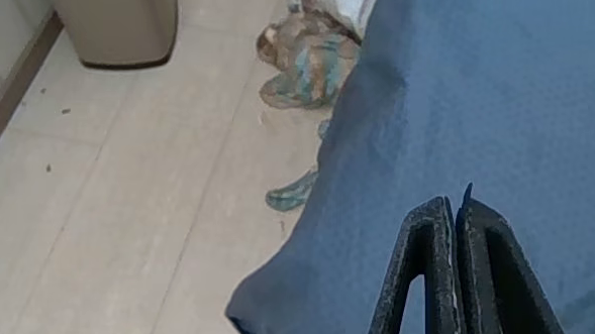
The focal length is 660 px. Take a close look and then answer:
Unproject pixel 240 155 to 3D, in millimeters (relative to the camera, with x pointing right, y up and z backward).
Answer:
(-88, 15, -1113)

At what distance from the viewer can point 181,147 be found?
1.12 meters

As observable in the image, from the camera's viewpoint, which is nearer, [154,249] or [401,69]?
[401,69]

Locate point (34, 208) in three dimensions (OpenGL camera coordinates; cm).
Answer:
(-39.3, -6.7, -106.6)

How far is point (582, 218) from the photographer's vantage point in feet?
1.30

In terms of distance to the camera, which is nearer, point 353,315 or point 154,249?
point 353,315

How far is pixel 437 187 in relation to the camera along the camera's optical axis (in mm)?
415

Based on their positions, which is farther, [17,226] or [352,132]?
[17,226]

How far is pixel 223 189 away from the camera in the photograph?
1.08m

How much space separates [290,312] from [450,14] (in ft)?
0.81

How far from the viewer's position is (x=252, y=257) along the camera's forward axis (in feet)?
3.32

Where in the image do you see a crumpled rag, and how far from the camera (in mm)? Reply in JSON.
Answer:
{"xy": [307, 59], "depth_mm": 1155}

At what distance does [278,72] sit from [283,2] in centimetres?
17.5

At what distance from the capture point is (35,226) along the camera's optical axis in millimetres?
1048

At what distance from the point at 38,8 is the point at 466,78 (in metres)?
0.89

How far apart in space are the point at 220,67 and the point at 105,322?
49.4cm

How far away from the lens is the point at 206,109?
1.17 metres

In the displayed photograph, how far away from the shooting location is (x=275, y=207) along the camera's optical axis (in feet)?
3.47
